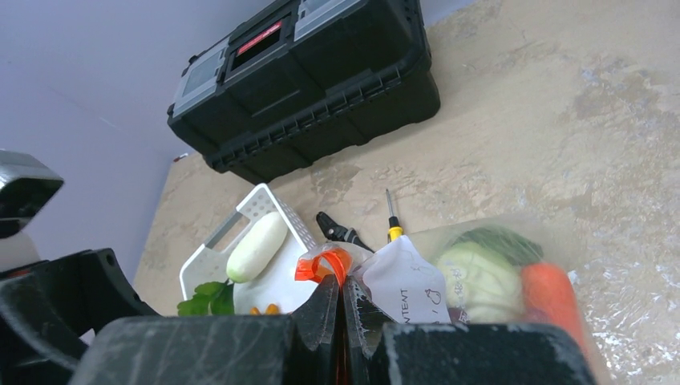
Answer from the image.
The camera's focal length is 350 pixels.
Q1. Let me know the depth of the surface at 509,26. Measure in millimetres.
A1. The surface at 509,26 lies at roughly 527 millimetres from the camera.

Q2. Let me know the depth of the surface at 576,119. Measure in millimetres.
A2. The surface at 576,119 lies at roughly 406 millimetres from the camera.

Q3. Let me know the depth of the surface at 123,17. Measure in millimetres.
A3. The surface at 123,17 lies at roughly 645 millimetres from the camera.

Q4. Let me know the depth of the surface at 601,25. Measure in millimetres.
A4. The surface at 601,25 lies at roughly 444 millimetres from the camera.

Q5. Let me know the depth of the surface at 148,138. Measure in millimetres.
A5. The surface at 148,138 lies at roughly 928 millimetres from the camera.

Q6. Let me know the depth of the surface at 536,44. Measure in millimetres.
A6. The surface at 536,44 lies at roughly 485 millimetres from the camera.

